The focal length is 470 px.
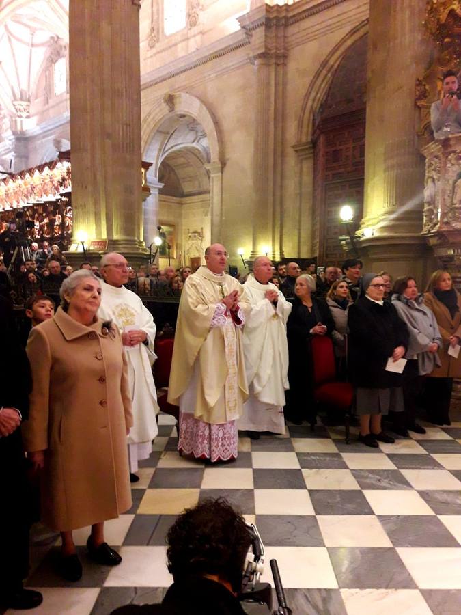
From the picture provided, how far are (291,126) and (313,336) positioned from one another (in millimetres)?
11630

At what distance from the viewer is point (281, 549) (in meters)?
2.94

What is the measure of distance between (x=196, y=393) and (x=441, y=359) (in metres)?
2.94

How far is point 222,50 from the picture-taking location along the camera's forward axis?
55.3 ft

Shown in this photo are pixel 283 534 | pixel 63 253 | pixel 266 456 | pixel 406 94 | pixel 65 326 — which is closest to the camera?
pixel 65 326

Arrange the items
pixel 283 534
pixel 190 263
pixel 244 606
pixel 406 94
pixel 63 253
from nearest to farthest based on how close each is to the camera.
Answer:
pixel 244 606
pixel 283 534
pixel 406 94
pixel 63 253
pixel 190 263

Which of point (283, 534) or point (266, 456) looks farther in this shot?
point (266, 456)

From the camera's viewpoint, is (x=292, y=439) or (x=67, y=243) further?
(x=67, y=243)

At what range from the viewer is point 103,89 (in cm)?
991

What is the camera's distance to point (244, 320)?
4.87 meters

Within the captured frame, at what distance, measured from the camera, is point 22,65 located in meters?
29.4

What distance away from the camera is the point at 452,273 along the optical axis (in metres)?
5.98

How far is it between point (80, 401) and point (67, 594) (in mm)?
1039

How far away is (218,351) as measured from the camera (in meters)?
4.40

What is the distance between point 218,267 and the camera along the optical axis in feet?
14.7

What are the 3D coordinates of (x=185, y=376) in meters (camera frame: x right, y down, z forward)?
(-0.42, 0.65, 4.37)

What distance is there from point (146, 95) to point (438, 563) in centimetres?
2127

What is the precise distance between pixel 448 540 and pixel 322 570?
958 millimetres

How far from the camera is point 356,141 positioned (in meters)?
13.8

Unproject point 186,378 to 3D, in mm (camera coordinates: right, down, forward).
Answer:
(-414, 666, 4363)

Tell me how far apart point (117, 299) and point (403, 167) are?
5.41 m

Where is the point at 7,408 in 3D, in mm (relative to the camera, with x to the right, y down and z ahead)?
(-1086, 493, 2273)
